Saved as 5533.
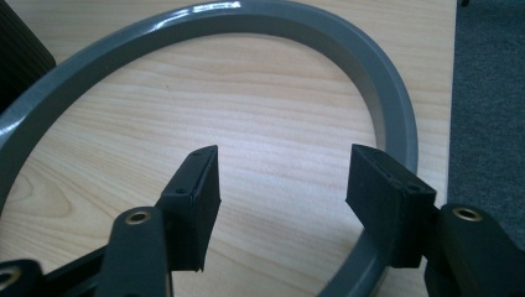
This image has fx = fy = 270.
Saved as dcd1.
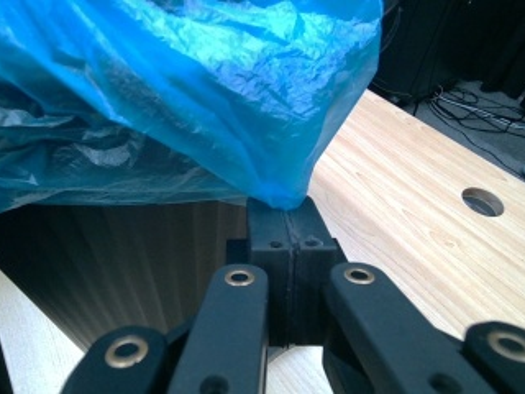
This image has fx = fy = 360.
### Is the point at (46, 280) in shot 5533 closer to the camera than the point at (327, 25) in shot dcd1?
yep

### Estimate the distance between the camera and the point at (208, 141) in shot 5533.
0.162 m

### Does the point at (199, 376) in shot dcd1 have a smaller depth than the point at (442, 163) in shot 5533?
yep

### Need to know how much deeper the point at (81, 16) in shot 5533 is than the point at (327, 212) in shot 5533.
0.177 m

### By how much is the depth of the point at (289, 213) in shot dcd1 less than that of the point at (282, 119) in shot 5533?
0.065 m

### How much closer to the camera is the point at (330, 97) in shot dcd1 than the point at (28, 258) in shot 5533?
0.053 m

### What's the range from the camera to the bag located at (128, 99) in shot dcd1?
0.077 m

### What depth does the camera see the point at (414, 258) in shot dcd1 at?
0.384 m

